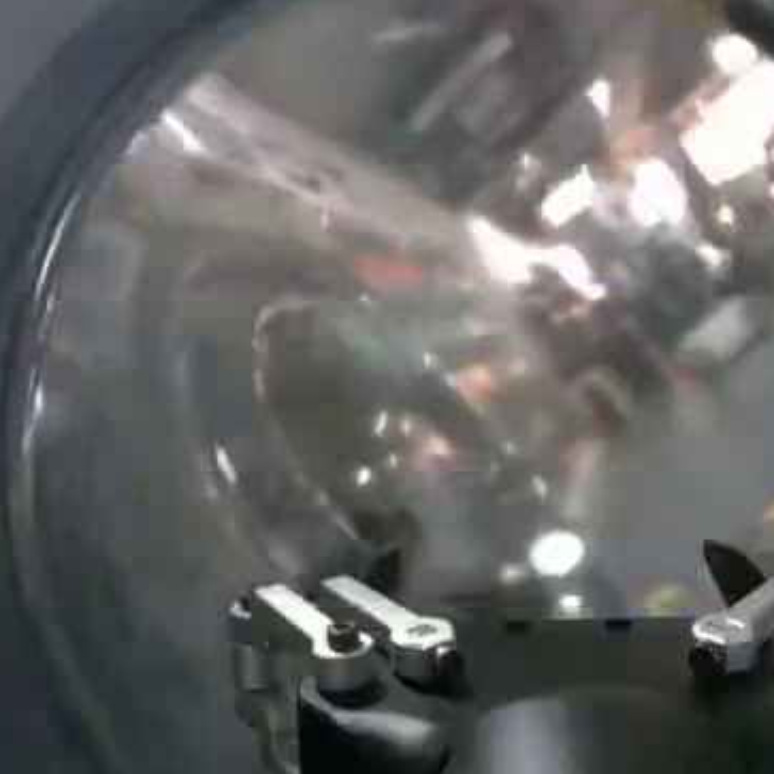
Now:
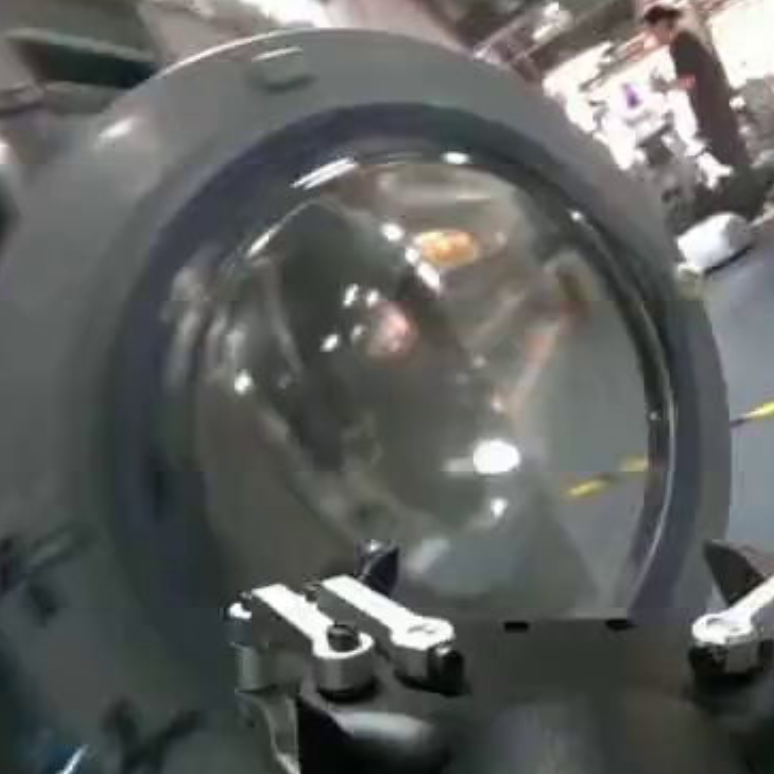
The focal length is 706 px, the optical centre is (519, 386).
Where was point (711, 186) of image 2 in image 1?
[717, 272]
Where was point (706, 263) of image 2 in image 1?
[740, 344]
